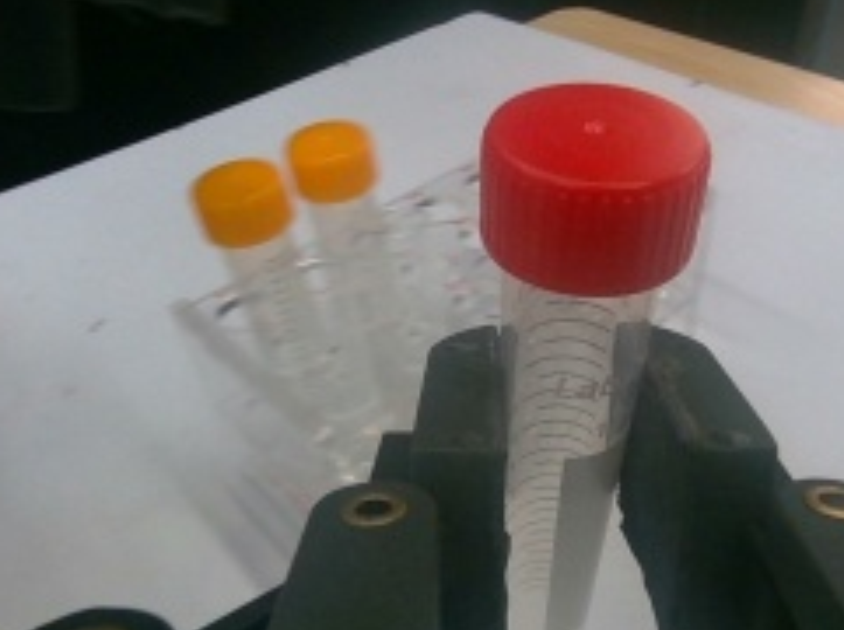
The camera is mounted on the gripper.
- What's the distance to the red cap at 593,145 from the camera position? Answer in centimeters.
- 6.0 centimeters
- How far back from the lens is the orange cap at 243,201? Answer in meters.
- 0.162 meters
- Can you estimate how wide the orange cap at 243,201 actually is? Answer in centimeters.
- 1.9 centimeters
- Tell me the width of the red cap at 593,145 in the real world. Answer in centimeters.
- 1.8 centimeters
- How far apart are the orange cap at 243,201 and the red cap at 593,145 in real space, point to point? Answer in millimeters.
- 121 millimeters
